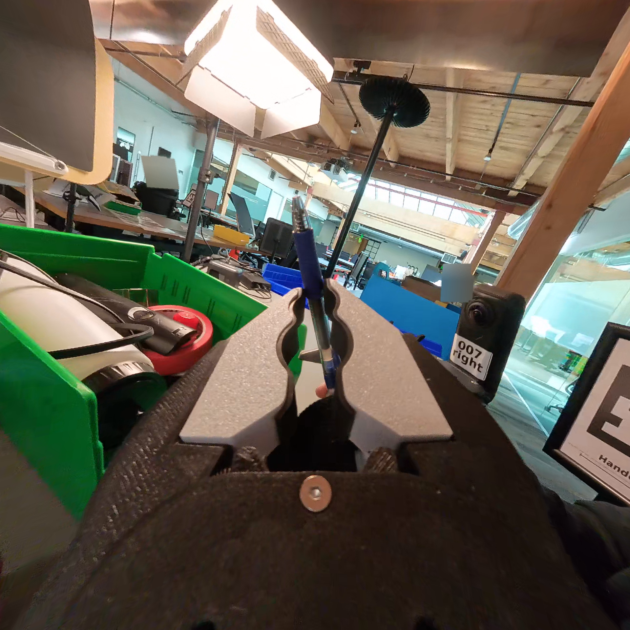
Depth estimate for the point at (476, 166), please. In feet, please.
15.9 feet.
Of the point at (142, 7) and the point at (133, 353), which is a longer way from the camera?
The point at (142, 7).
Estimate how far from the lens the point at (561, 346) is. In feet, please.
12.0 feet.
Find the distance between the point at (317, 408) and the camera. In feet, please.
0.5 feet.
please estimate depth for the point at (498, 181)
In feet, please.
16.1 feet.
